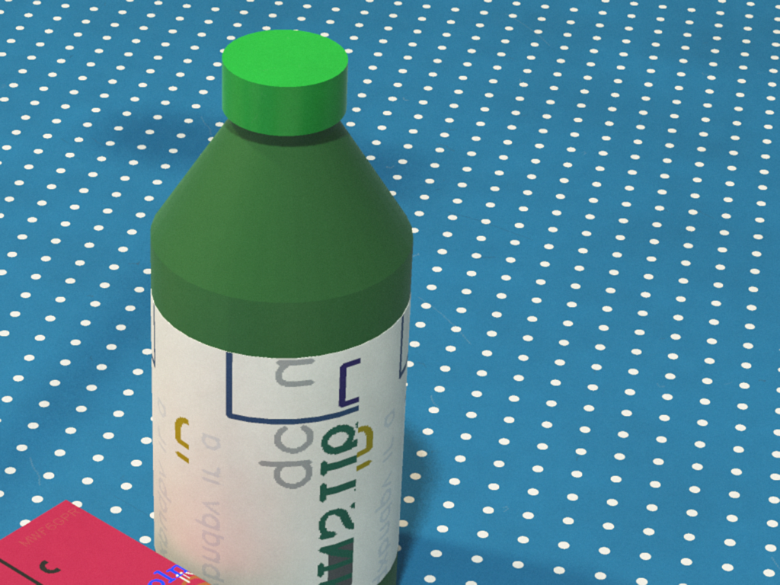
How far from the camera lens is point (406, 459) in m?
0.73

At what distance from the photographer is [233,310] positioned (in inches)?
23.59

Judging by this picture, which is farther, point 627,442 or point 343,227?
point 627,442

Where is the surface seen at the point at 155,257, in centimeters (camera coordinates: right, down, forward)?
(-5.7, -0.8, 61.4)

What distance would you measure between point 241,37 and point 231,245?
5.1 centimetres

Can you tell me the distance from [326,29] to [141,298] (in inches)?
8.06

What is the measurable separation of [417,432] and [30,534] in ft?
0.45

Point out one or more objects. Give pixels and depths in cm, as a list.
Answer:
- bottle [280, 335]: 60.1 cm

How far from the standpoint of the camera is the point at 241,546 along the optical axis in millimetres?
636

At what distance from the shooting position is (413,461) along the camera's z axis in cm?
73.2

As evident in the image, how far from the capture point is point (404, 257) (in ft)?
2.02

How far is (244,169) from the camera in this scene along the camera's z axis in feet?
1.96

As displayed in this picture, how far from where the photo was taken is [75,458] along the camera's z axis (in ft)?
2.38

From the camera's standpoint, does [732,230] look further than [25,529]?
Yes

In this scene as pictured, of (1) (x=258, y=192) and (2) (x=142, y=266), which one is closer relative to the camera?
(1) (x=258, y=192)

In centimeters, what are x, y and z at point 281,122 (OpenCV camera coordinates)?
(-2.5, -4.0, 59.0)

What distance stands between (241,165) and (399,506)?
0.378 feet

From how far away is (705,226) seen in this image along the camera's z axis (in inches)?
33.57
